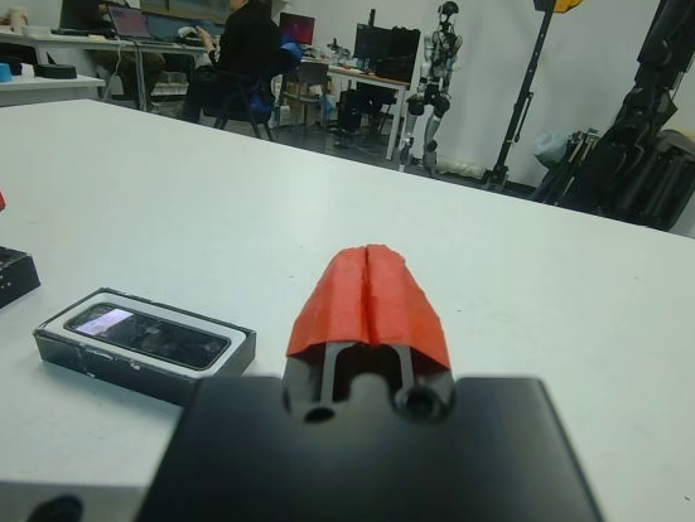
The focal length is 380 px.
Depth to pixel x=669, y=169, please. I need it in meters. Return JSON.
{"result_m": 2.41}
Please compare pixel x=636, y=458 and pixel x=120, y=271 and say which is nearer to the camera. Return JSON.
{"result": "pixel x=636, y=458"}
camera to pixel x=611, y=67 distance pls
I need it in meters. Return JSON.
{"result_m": 2.71}
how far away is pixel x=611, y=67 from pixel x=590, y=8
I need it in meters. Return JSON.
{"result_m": 0.42}
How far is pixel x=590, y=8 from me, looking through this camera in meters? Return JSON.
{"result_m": 2.65}
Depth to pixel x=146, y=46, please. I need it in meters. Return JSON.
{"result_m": 2.71}
